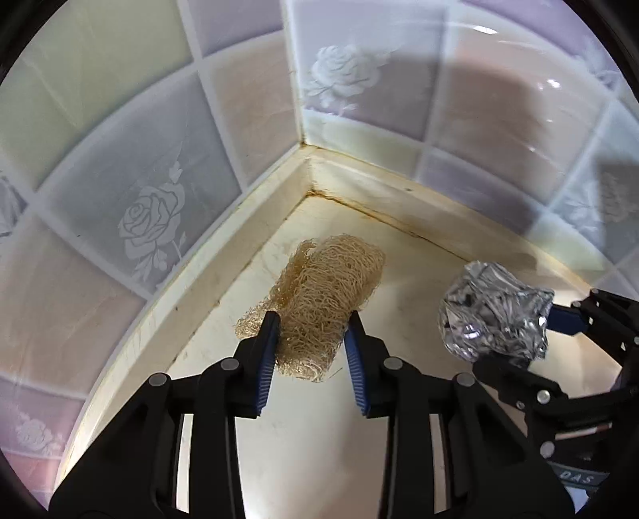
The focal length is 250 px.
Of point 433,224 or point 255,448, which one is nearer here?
point 255,448

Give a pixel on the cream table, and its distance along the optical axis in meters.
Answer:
[287, 447], 0.111 meters

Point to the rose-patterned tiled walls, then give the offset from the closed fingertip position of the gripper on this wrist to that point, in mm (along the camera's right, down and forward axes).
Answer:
(131, 187), offset (-100, -70, -25)

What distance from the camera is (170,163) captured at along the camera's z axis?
122mm

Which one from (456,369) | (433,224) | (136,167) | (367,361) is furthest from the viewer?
(433,224)

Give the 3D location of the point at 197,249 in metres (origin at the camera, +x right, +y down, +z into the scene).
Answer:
(-0.078, -0.002, 0.154)

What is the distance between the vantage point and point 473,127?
100 mm

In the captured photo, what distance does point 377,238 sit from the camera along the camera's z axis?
175mm

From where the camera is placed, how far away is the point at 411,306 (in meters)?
0.149

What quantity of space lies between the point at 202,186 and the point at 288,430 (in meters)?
0.161

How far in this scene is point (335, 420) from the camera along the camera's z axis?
0.388ft

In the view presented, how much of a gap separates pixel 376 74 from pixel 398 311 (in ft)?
0.469

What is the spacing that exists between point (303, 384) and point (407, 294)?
0.285 ft

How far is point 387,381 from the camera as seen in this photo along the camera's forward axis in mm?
70

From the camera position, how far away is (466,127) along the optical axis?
10.3 cm

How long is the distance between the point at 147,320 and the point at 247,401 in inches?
4.27

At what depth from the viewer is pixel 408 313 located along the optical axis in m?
0.147

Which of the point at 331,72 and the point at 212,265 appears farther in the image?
the point at 212,265

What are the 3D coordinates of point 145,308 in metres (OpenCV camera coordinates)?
(-0.107, 0.035, 0.128)
